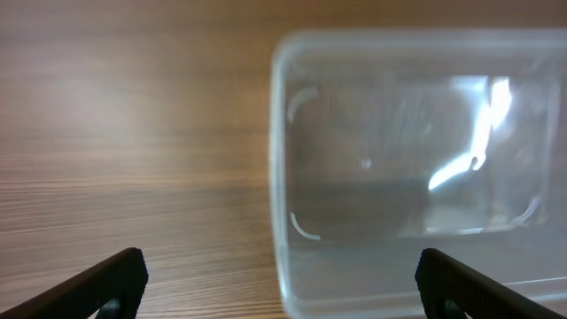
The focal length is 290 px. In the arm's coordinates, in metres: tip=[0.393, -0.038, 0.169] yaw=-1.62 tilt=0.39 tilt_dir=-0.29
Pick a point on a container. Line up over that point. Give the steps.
Container: pixel (416, 111)
Going straight down, the gripper lands at: (265, 180)
Gap right in the image: about 0.150 m
Gap up in the image: about 0.067 m
Image right, in the arm's axes = (cos(yaw), sin(yaw)) = (cos(-1.62), sin(-1.62)) = (-0.049, -0.999)
Image up, in the arm's axes = (-sin(yaw), cos(yaw)) = (0.999, -0.049)
Move = gap right * image right + gap up * image up = 0.150 * (-0.049, -0.999) + 0.067 * (0.999, -0.049) = (0.060, -0.153) m
Target = tip + move = (0.393, -0.038) + (0.060, -0.153) = (0.453, -0.191) m
Length of the move = sqrt(0.060^2 + (-0.153)^2) = 0.164 m
Lined up to begin with (within 0.02 m)? 0.164 >= 0.02, so no
